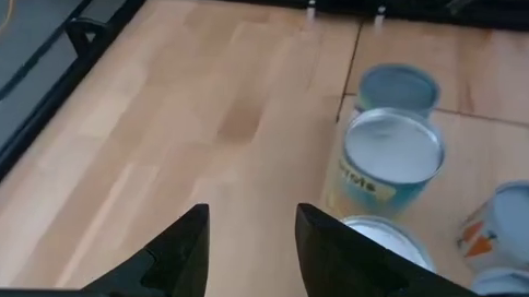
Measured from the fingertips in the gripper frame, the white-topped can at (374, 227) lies eighty-seven millimetres to the right, sixty-two millimetres down and ninety-six millimetres forward.
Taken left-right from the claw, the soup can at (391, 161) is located one hundred twelve millimetres to the right.
